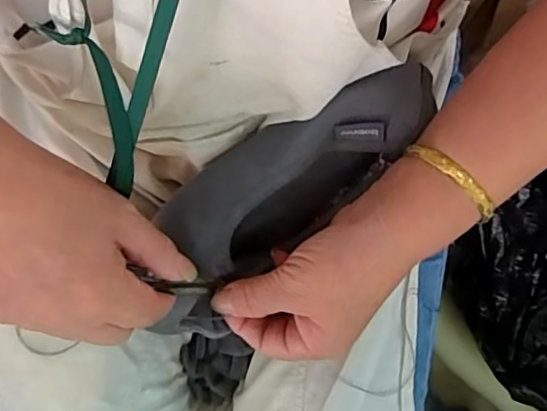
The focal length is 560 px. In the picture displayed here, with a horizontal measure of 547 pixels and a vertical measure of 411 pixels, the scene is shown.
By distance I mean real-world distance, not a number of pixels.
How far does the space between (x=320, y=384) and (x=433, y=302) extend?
10.1cm

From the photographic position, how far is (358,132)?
0.342 meters

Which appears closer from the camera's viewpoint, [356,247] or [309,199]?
[356,247]

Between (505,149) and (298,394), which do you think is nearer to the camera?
(505,149)

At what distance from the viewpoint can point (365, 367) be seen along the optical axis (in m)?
0.367

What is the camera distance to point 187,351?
1.388 feet

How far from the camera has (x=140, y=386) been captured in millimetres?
380

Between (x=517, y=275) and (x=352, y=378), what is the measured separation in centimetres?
27.1

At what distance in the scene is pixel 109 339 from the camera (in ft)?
0.993

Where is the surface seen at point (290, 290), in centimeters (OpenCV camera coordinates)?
(0.9, 4.6, 30.7)

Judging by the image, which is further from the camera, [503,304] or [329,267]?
[503,304]

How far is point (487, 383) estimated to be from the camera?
0.757 metres

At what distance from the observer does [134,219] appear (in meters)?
0.300

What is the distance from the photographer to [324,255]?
1.003 feet

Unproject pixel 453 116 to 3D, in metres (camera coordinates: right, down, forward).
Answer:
(0.098, -0.049, 0.305)

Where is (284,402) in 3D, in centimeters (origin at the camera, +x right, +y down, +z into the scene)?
(0.7, 13.3, 37.9)

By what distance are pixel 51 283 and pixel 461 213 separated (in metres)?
0.210

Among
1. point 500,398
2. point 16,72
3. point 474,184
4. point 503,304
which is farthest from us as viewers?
point 500,398

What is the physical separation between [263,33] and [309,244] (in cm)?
12.3

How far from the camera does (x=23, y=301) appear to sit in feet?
0.897

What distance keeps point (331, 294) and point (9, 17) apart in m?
0.247

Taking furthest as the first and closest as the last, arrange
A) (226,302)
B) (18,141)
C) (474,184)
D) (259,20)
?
(226,302), (474,184), (18,141), (259,20)

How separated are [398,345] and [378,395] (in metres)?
0.034
